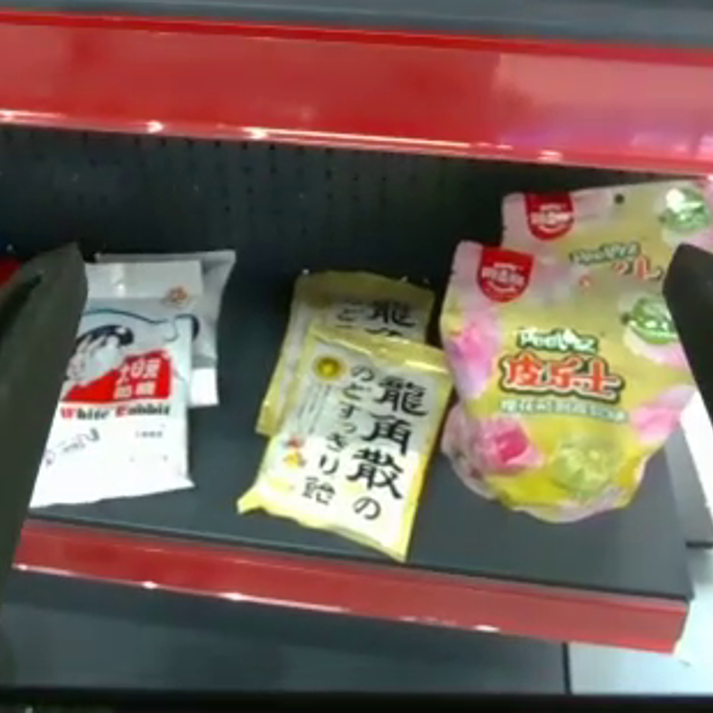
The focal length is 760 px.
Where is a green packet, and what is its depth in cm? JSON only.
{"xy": [580, 354], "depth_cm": 50.0}
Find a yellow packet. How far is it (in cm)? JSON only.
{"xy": [351, 425], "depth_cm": 61.2}
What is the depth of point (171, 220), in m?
0.742
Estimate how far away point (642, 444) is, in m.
0.532
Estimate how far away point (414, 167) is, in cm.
66.4
